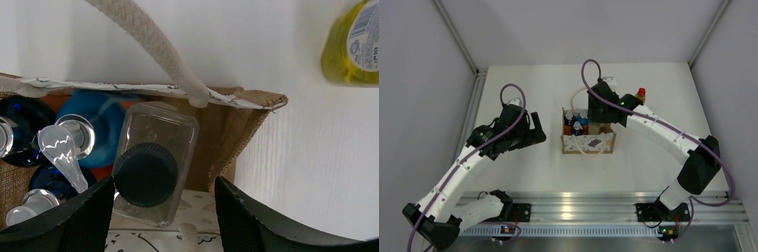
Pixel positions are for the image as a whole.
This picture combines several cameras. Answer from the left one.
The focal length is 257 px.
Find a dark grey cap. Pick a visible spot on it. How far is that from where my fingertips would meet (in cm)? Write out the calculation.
Where the fingertips would meet: pixel (163, 179), depth ≈ 14.9 cm
Dark grey cap: pixel (149, 172), depth ≈ 13.6 cm
Ahead = object depth − fingertip depth = 13.6 − 14.9 = -1.3 cm
Right of the fingertips ≈ -0.7 cm
Down from the fingertips ≈ -0.6 cm
Distance = √(ahead² + right² + down²) = √((-1.3)² + (-0.7)² + (-0.6)²) = 1.6 cm
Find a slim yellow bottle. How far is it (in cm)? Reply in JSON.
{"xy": [356, 44], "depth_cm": 22.8}
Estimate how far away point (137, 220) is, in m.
0.162
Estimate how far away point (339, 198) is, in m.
0.307
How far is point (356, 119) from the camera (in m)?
0.290
